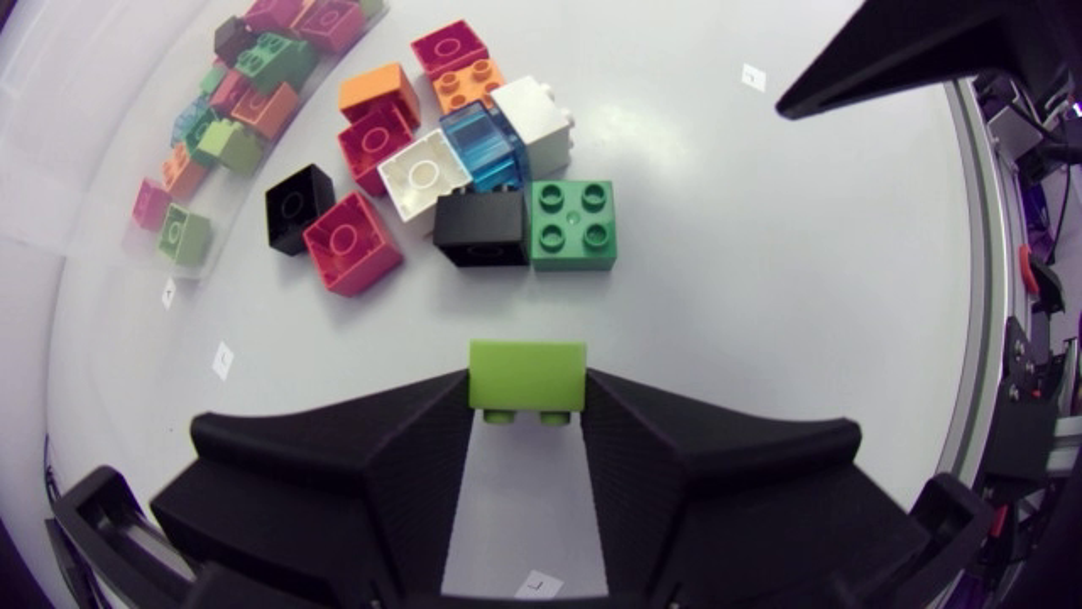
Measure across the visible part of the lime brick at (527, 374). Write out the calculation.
Actual size ≈ 1.9 cm
Edge pixels: (527, 342), (527, 410)
Size in pixels = 410 − 342 = 68 px
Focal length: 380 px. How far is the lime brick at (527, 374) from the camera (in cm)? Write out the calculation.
Depth = focal length × actual size / size in pixels = 380 × 1.9 / 68 = 10.6 cm
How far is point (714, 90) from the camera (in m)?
0.171
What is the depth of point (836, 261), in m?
0.144
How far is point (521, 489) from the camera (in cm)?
13.7
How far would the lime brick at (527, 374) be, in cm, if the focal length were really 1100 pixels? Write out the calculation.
Depth = focal length × actual size / size in pixels = 1100 × 1.9 / 68 = 30.7 cm
